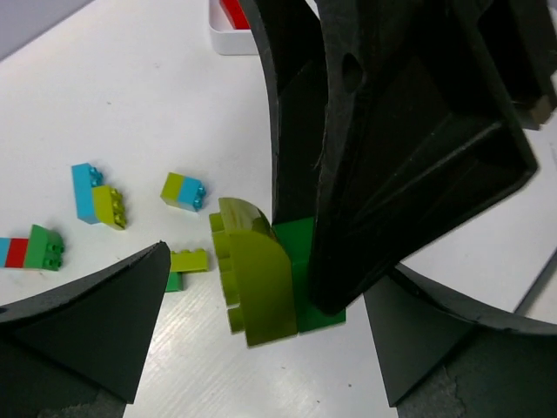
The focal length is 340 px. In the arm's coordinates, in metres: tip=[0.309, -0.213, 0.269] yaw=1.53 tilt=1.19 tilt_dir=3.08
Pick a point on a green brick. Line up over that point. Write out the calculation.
Green brick: at (45, 248)
Spot straight below the gripper: (263, 251)
Error right in the picture ~ -0.231 m
Error up in the picture ~ 0.038 m
Picture right, in the arm's axes = (cos(yaw), sin(yaw)) = (cos(1.53), sin(1.53)) = (0.041, 0.999)
Picture up, in the arm's axes = (-sin(yaw), cos(yaw)) = (-0.999, 0.041)
Move = error right * picture right + error up * picture up = -0.231 * (0.041, 0.999) + 0.038 * (-0.999, 0.041) = (-0.047, -0.229) m
Target = tip + move = (0.309, -0.213) + (-0.047, -0.229) = (0.262, -0.442) m
Distance to move = sqrt((-0.047)**2 + (-0.229)**2) = 0.234 m
Lined up before the move (within 0.02 m)? 0.234 >= 0.02, so no
